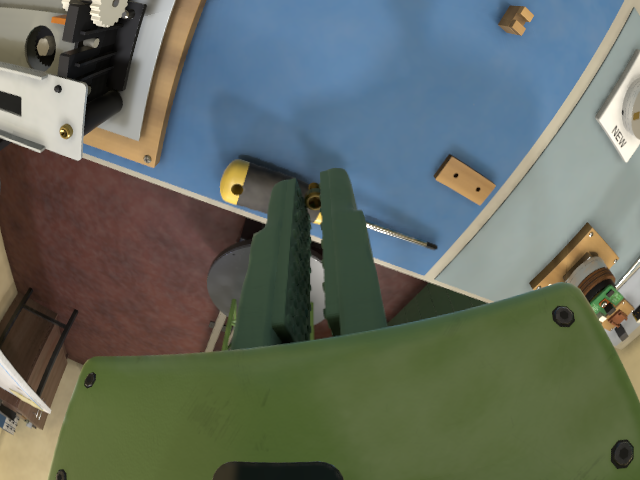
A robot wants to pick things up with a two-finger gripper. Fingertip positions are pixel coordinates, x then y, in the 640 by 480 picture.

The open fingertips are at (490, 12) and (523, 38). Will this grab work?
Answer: Yes

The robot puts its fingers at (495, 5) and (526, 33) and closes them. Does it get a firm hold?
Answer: Yes

